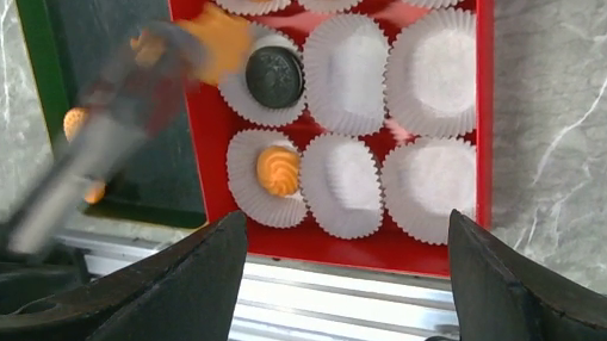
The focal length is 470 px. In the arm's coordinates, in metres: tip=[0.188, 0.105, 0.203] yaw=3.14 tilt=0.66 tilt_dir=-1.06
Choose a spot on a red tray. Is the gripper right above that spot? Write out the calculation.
Red tray: at (390, 249)
Where the gripper would land: (454, 115)
Error right in the image ≈ -0.035 m
Error up in the image ≈ -0.095 m
Image right, in the arm's axes = (cos(yaw), sin(yaw)) = (cos(3.14), sin(3.14)) = (-1.000, 0.002)
Image up, in the arm's axes = (-sin(yaw), cos(yaw)) = (-0.002, -1.000)
Move = error right × image right + error up × image up = -0.035 × (-1.000, 0.002) + (-0.095) × (-0.002, -1.000) = (0.035, 0.095) m
Goal = tip + move = (0.188, 0.105) + (0.035, 0.095) = (0.223, 0.200) m
Length of the move = √(0.035² + 0.095²) = 0.101 m
Lined up (within 0.02 m)? 0.101 ≥ 0.02, so no
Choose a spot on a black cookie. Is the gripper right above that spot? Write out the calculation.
Black cookie: at (273, 68)
Where the gripper would land: (454, 115)
Error right in the image ≈ -0.132 m
Error up in the image ≈ 0.027 m
Image right, in the arm's axes = (cos(yaw), sin(yaw)) = (cos(3.14), sin(3.14)) = (-1.000, 0.002)
Image up, in the arm's axes = (-sin(yaw), cos(yaw)) = (-0.002, -1.000)
Move = error right × image right + error up × image up = -0.132 × (-1.000, 0.002) + 0.027 × (-0.002, -1.000) = (0.132, -0.027) m
Goal = tip + move = (0.188, 0.105) + (0.132, -0.027) = (0.320, 0.078) m
Length of the move = √(0.132² + (-0.027)²) = 0.135 m
Lined up (within 0.02 m)? 0.135 ≥ 0.02, so no
